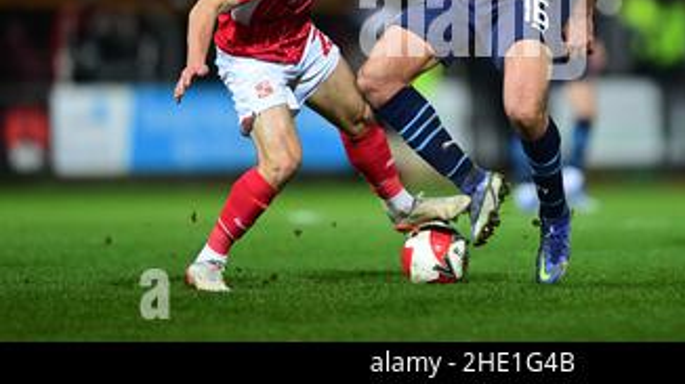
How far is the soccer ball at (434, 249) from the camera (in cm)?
1848.4
